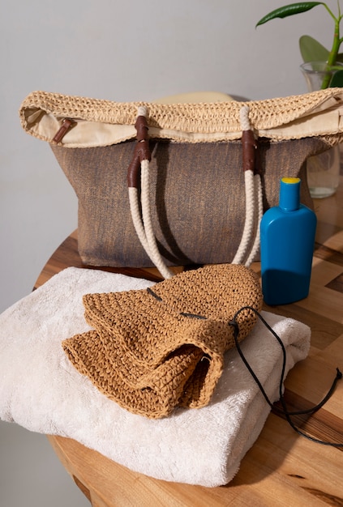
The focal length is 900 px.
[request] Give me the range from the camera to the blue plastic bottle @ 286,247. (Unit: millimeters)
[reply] 1327 millimeters
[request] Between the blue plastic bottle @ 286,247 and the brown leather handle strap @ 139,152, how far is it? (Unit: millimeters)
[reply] 280 millimeters
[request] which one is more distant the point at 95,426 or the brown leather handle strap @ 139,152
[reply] The brown leather handle strap @ 139,152
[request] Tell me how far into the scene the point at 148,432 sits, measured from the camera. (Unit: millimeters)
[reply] 1102 millimeters
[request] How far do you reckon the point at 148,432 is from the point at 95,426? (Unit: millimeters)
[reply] 73 millimeters
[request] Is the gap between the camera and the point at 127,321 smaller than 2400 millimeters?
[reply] Yes
